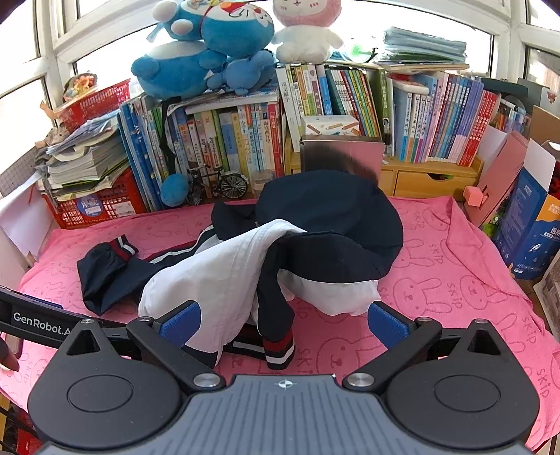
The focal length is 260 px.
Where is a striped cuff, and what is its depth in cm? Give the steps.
Pixel: (280, 350)
Edges: (264, 352), (295, 347)
Span in the image = √((295 - 264)² + (352 - 347)²) = 31 px
Physical span ≈ 3.8 cm
Depth = focal length × physical span / span in the image = 260 × 3.8 / 31 = 31.9 cm
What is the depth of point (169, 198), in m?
0.548
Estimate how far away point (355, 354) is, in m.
0.327
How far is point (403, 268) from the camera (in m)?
0.432
